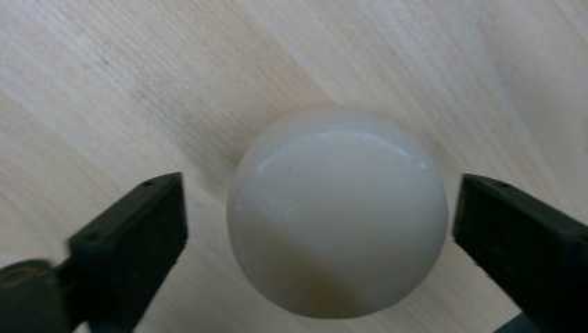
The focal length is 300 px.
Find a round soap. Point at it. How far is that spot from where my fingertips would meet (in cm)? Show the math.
Where the fingertips would meet: at (317, 183), depth ≈ 11.2 cm
Round soap: at (337, 204), depth ≈ 8.2 cm
Ahead = object depth - fingertip depth = 8.2 - 11.2 = -3.0 cm
Right of the fingertips ≈ 0.3 cm
Down from the fingertips ≈ 0.4 cm
Straight-line distance = √(ahead² + right² + down²) = √((-3.0)² + 0.3² + 0.4²) = 3.0 cm
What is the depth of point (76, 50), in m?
0.11
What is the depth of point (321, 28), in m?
0.10
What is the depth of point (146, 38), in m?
0.10
